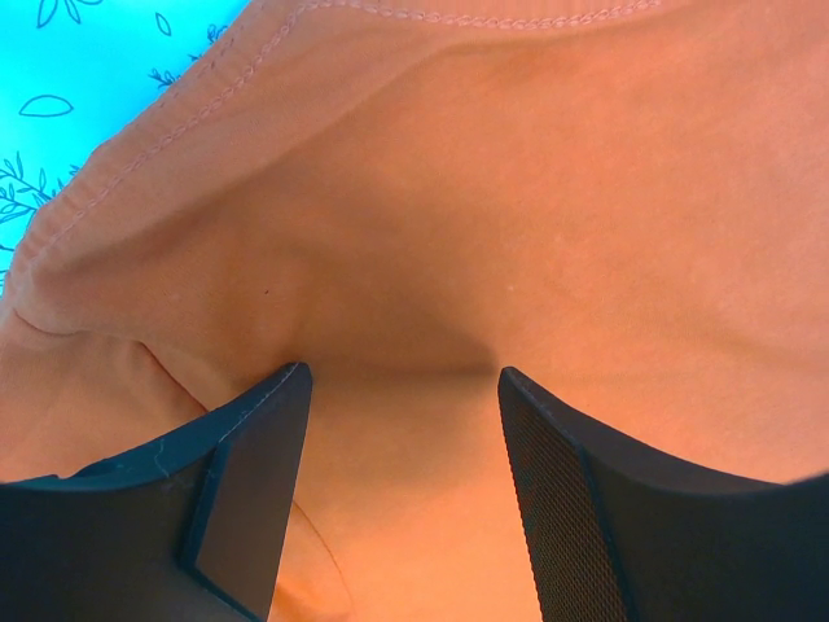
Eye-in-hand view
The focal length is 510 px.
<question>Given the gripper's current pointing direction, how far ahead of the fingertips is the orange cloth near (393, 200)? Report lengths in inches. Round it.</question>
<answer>About 1 in</answer>
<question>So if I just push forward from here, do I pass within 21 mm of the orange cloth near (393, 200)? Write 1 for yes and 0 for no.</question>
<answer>0</answer>
